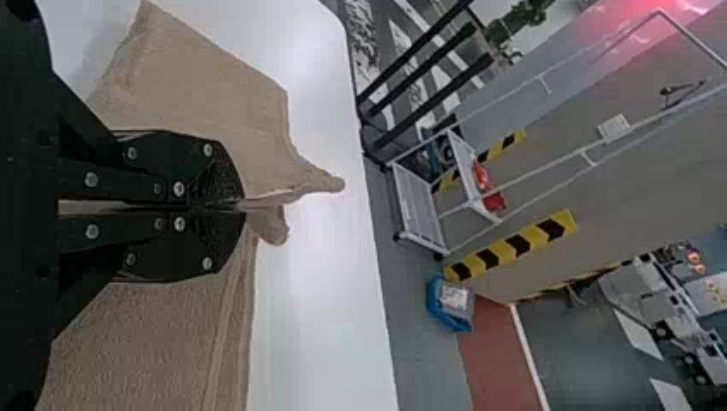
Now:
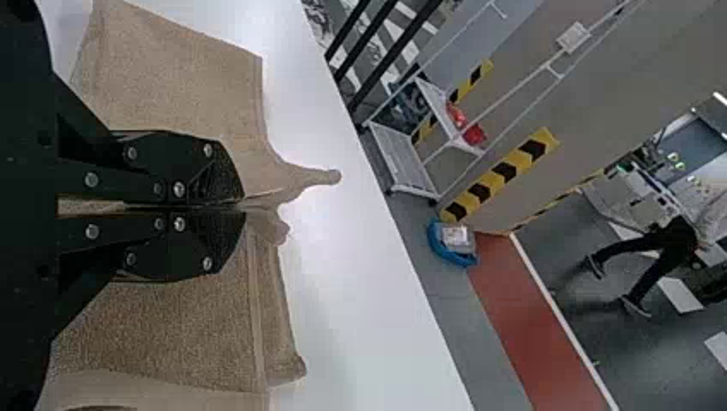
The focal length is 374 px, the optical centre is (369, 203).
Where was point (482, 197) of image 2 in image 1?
[489, 264]
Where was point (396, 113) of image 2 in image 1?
[422, 158]
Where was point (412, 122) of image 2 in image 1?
[435, 171]
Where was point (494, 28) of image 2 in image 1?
[537, 100]
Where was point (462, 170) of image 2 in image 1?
[474, 232]
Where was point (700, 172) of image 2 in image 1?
[720, 277]
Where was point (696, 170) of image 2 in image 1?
[716, 275]
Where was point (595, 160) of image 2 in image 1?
[613, 253]
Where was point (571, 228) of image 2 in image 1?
[575, 310]
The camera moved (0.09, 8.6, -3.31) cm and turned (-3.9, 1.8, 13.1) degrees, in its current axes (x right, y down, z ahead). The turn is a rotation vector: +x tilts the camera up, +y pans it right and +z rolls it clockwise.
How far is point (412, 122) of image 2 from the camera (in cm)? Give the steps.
Match in image 1: (435, 171)
Lens distortion: small
Corrected for the turn = (435, 171) rotated by (3.9, -1.8, -13.1) degrees = (412, 133)
Disparity in y = 133 - 122 = 11 px
Pixels from centre = 133 - 203 = -70 px
Depth = (focal length * move down - pixels from centre * move ahead) / disparity = (374 * 8.6 - (-70) * (-3.31)) / 11 = (3216.4 - 231.7) / 11 = 2984.7 / 11 = 271.3 cm
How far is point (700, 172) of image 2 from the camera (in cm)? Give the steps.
Match in image 1: (720, 277)
Lens distortion: small
Corrected for the turn = (720, 277) rotated by (3.9, -1.8, -13.1) degrees = (702, 172)
Disparity in x = 702 - 700 = 2 px, too small to triangulate
Depth by eye ~ 844.0 cm
